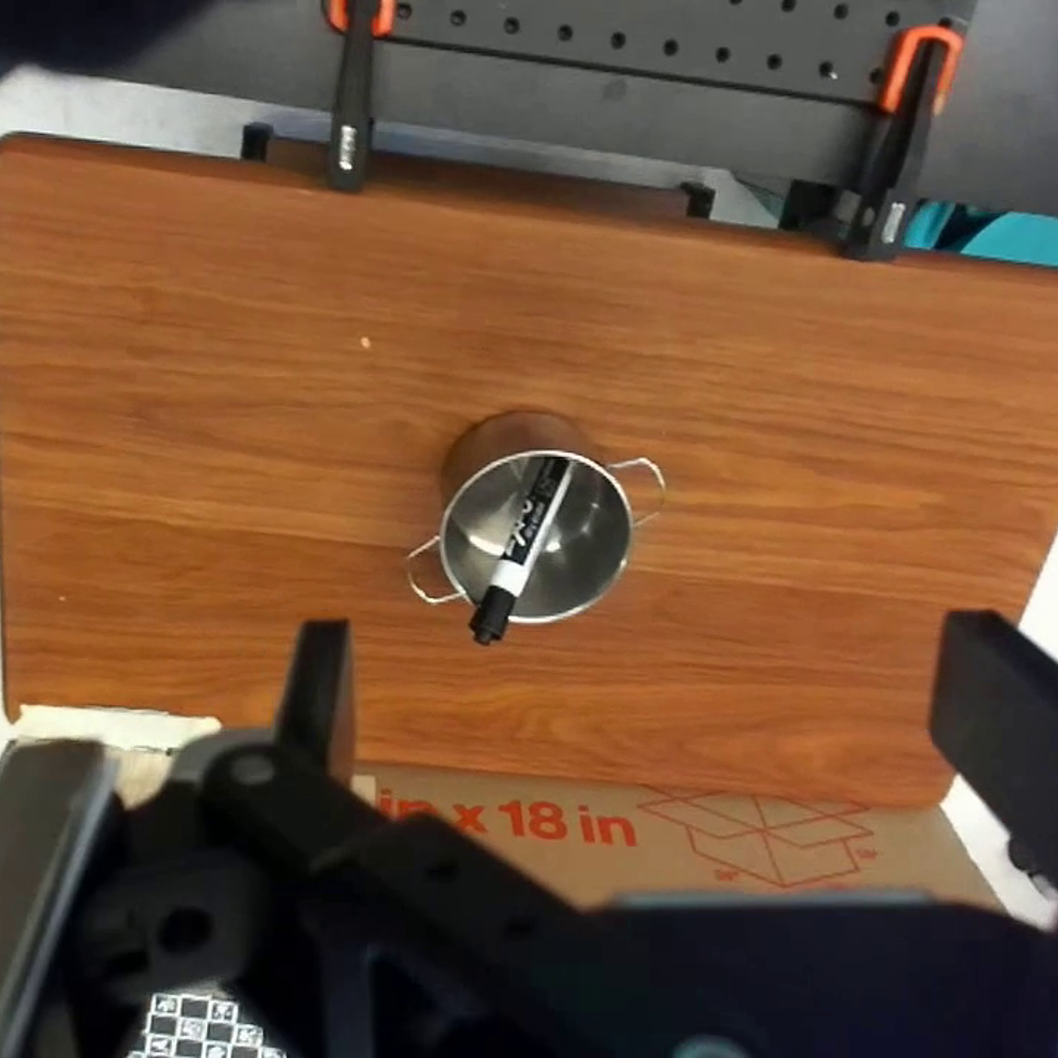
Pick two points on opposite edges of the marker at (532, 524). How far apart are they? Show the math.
True size ≈ 10.8 cm
Endpoints: (481, 644), (562, 457)
Size in pixels = √((562 − 481)² + (644 − 457)²) = 204 px
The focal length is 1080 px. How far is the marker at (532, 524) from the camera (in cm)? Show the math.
Depth = focal length × true size ÷ size in pixels = 1080 × 10.8 ÷ 204 = 57.2 cm
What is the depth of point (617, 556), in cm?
57.4
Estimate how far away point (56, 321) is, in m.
0.549
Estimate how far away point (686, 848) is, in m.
0.625
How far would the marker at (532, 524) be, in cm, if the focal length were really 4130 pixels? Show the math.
Depth = focal length × true size ÷ size in pixels = 4130 × 10.8 ÷ 204 = 218.6 cm
